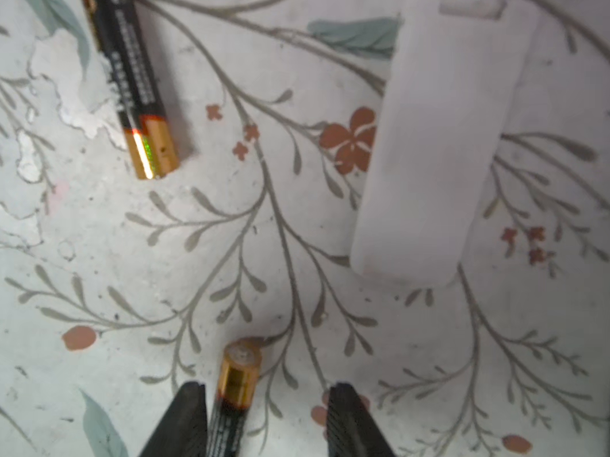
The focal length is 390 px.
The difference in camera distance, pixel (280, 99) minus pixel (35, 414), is -3.1cm.
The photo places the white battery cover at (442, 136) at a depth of 8.9cm.
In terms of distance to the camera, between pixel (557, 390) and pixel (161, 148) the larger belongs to pixel (557, 390).
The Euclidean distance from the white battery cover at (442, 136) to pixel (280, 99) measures 3.7cm.
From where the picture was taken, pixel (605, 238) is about 9.9cm away.
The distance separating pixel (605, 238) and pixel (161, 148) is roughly 10.5cm.
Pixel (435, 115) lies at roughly 8.7cm from the camera.
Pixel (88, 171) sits 9.1cm from the camera.
